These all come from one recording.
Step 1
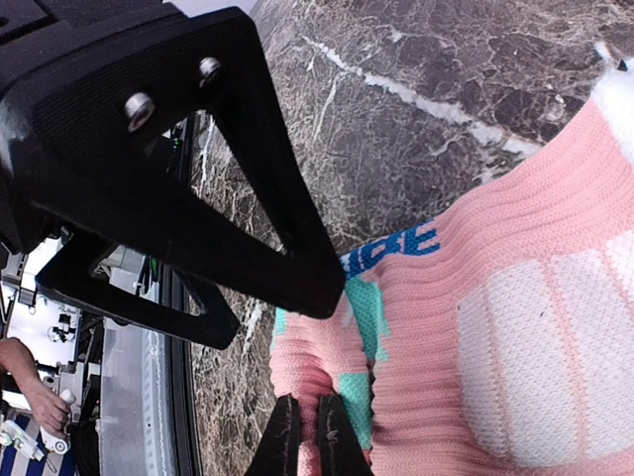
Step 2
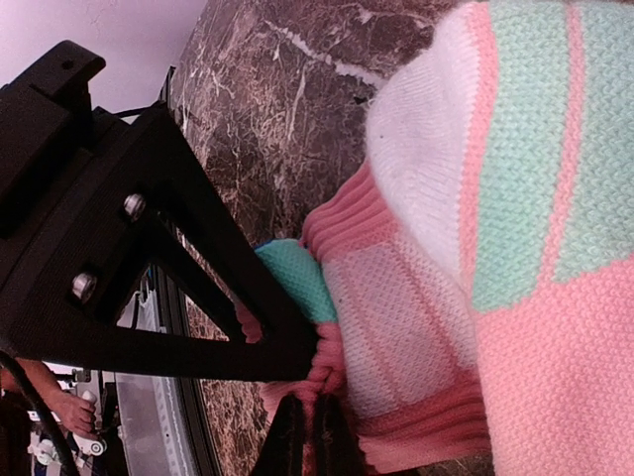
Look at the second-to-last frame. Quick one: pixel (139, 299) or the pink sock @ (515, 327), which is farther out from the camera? pixel (139, 299)
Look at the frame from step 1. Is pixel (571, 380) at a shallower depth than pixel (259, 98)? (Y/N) Y
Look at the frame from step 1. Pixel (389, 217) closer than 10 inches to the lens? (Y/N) Y
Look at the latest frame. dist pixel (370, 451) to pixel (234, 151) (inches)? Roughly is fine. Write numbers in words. seven inches
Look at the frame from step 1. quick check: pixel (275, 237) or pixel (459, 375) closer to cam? pixel (459, 375)
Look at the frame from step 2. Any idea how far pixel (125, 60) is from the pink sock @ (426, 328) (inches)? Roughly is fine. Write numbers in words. twenty-three inches
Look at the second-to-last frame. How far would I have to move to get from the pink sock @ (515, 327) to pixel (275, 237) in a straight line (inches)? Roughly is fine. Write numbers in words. five inches
